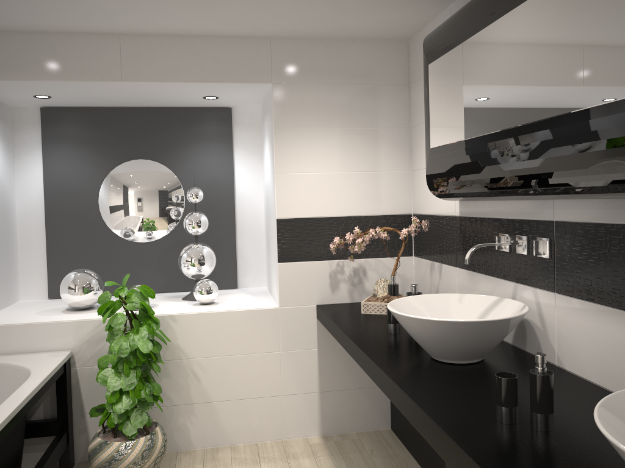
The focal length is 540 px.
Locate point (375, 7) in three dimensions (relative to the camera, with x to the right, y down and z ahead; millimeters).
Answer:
(332, -1113, 2872)

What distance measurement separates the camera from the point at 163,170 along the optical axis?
4.03 meters

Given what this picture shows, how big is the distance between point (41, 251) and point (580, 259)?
3.54 m

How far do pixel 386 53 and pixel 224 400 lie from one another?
2420 mm

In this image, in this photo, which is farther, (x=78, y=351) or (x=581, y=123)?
(x=78, y=351)

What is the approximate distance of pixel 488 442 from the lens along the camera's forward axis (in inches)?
56.8

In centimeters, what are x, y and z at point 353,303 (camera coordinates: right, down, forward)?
(26, 56, 344)

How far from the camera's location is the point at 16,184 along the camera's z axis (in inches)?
153

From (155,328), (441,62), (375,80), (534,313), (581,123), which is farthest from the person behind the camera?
(375,80)

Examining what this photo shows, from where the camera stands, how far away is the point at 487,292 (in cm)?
259

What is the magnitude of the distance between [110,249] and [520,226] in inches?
115

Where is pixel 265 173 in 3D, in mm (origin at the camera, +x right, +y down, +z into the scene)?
(-349, -313, 3996)

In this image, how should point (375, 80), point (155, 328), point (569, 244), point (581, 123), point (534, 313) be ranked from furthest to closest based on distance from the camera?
point (375, 80) → point (155, 328) → point (534, 313) → point (569, 244) → point (581, 123)

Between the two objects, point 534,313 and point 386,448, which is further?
point 386,448

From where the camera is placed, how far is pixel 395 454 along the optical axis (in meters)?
3.19

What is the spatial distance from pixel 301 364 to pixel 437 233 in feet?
3.89

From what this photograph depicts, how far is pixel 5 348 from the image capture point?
312cm

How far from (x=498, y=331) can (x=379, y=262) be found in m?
1.53

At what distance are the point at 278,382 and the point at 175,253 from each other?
1.31 meters

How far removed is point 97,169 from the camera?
396cm

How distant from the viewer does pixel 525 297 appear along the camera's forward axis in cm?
227

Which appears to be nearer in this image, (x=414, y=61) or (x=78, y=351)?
(x=78, y=351)

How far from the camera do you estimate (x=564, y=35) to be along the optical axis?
5.13ft
